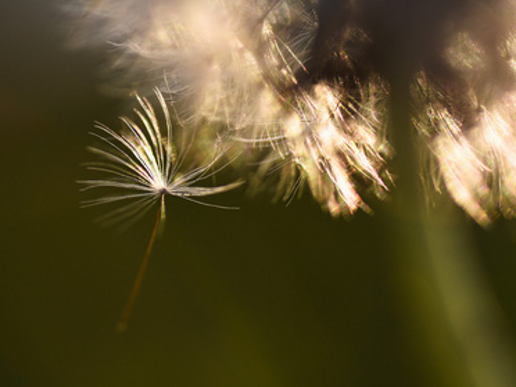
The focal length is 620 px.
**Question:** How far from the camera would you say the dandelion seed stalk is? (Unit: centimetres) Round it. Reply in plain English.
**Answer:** The camera sees the dandelion seed stalk at a depth of 4 centimeters.

